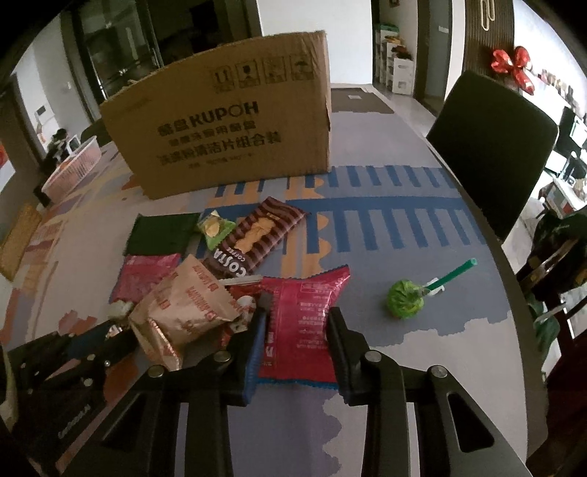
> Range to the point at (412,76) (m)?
2.22 m
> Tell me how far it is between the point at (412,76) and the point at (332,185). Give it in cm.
359 cm
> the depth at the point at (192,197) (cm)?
24 cm
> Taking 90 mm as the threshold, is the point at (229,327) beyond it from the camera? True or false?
true
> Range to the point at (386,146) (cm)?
26 cm
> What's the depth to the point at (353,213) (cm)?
20 cm
